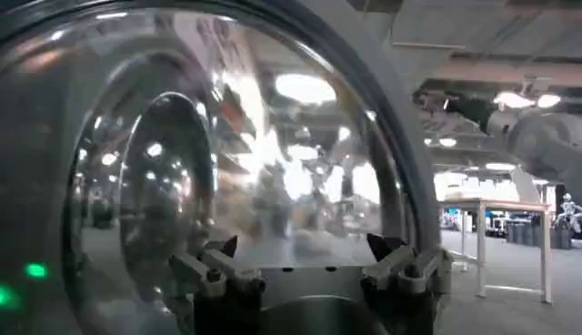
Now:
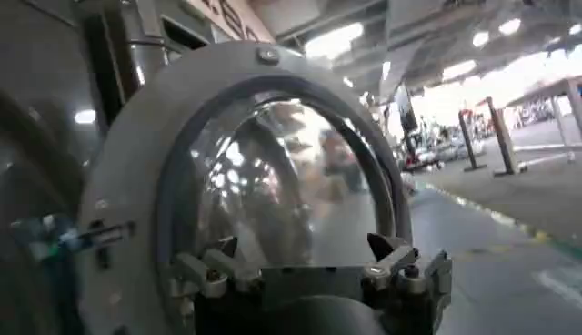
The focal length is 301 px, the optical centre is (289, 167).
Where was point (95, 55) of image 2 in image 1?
out of view
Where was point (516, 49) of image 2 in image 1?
[448, 162]
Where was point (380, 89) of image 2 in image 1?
[332, 151]
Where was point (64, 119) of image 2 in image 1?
out of view
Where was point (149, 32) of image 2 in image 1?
out of view
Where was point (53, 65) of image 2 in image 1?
out of view
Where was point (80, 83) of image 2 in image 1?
out of view
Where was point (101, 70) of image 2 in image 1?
out of view
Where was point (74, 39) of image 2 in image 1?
out of view
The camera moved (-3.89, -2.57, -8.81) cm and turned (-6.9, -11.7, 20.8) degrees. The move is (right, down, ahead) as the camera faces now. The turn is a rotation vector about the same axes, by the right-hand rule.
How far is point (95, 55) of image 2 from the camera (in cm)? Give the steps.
Same point in image 1: out of view, so can't triangulate
Depth by eye ≈ 42.0 cm
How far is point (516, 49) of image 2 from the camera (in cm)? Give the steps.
Same point in image 1: (448, 162)
Lens distortion: small
With the camera's turn undone = (448, 162) rotated by (6.9, 11.7, -20.8) degrees = (519, 44)
Shift in y = 44 - 49 = -5 px, too small to triangulate
Depth by eye ≈ 469.4 cm
